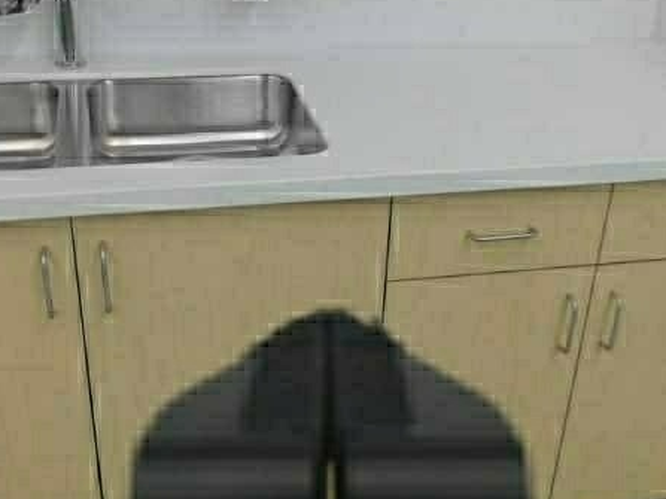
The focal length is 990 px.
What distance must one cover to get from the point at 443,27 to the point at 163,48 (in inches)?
20.14

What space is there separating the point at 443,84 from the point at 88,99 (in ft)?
1.914

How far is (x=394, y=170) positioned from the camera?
52.57 inches

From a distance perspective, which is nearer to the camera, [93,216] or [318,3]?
[93,216]

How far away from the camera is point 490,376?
155.4 cm

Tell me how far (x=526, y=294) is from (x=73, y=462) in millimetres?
730

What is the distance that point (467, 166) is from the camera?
53.53 inches

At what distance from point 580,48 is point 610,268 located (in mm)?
551

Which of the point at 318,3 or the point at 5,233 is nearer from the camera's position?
the point at 5,233

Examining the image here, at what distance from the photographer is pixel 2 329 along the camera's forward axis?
1338 millimetres

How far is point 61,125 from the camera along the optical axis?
148.1 centimetres

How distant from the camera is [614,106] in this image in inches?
62.70

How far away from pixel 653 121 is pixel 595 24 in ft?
1.429

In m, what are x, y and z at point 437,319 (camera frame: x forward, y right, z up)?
(1.478, 0.157, -0.105)

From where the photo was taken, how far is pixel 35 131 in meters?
1.649

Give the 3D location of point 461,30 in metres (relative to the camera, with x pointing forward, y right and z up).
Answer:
(1.852, 0.238, 0.406)

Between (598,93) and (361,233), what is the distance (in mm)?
538

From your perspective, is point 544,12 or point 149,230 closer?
point 149,230

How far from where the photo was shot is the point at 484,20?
1853 millimetres

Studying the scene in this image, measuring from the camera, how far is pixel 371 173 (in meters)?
1.328

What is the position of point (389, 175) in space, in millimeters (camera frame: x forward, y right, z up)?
(1326, 76, 100)
